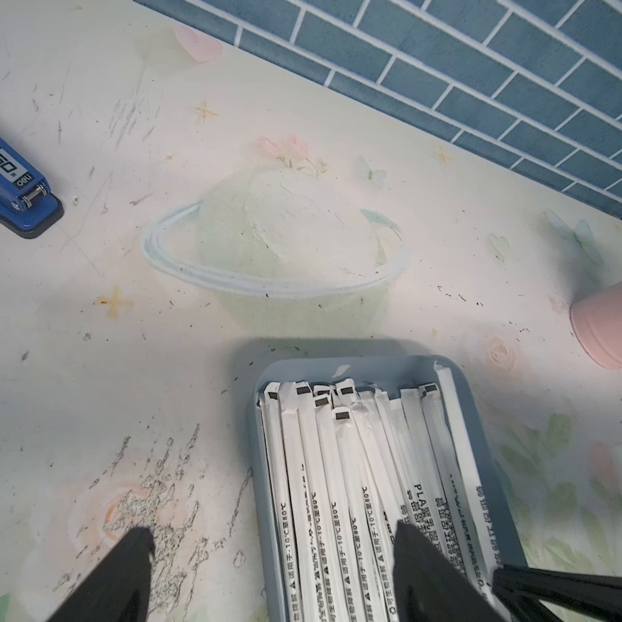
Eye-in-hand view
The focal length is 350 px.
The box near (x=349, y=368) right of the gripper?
yes

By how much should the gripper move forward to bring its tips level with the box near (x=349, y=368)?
around 16.6 cm

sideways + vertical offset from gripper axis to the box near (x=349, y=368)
6.1 cm right, then 5.7 cm down

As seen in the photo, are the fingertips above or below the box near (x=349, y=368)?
below

